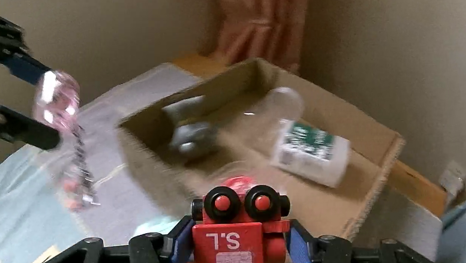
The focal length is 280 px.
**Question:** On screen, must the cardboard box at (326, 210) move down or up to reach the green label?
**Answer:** up

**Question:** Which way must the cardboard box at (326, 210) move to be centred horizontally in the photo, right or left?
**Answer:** left

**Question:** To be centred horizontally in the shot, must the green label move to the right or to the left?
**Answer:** left

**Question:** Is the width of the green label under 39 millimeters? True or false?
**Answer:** false

